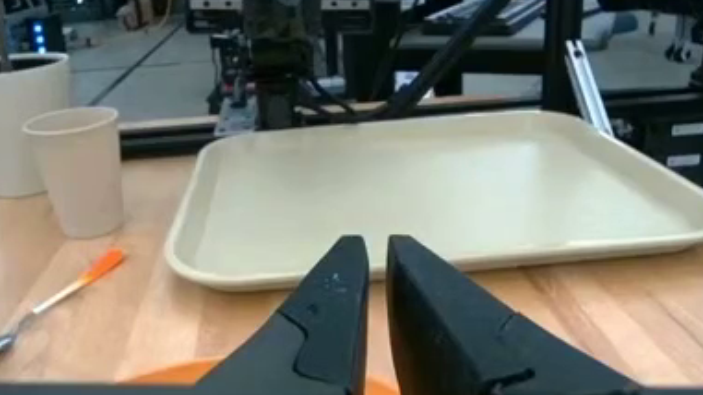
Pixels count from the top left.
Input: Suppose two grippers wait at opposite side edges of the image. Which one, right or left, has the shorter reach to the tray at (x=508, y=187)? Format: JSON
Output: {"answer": "right"}
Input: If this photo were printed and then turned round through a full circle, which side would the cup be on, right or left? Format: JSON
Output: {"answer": "left"}
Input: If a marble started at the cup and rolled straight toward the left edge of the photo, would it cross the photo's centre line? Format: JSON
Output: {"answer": "no"}
